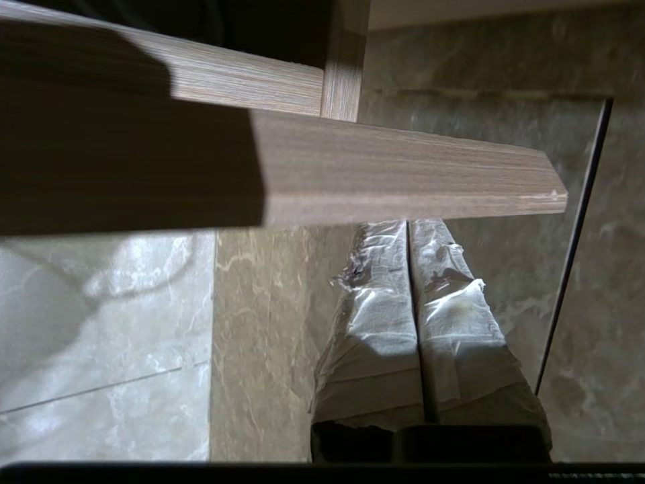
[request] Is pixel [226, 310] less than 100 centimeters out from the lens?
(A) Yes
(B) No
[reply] A
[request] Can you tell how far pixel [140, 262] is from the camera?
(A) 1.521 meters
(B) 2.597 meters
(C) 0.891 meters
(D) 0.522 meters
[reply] D
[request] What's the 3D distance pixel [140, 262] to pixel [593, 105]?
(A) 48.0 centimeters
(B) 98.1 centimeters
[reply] A
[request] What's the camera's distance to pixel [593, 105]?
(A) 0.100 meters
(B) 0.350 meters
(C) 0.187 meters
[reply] C
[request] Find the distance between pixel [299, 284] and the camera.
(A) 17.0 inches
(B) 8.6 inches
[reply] A
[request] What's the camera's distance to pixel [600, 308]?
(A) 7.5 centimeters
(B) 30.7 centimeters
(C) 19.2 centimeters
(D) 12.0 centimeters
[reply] C
